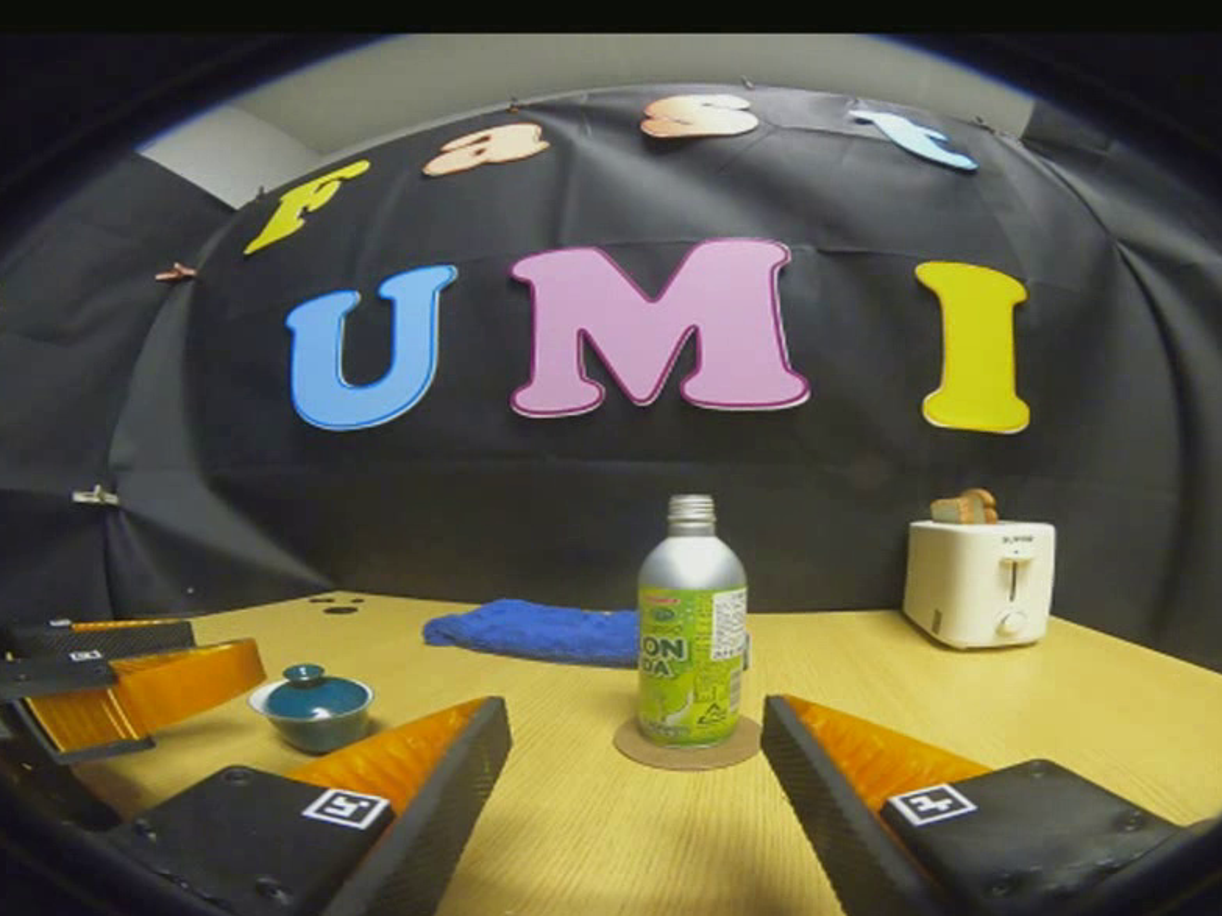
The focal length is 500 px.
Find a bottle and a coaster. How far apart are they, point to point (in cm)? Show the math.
Bottle: pixel (689, 579), depth ~ 27.9 cm
Coaster: pixel (654, 756), depth ~ 28.9 cm
Difference across the image ~ 13.4 cm
Depth difference = 28.9 - 27.9 = 1.0 cm
Total distance = sqrt(difference across the image**2 + depth difference**2) = sqrt(13.4**2 + 1.0**2) = 13.4 cm
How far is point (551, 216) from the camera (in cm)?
57.5
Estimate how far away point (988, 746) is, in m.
0.245
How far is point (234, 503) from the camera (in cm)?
68.1
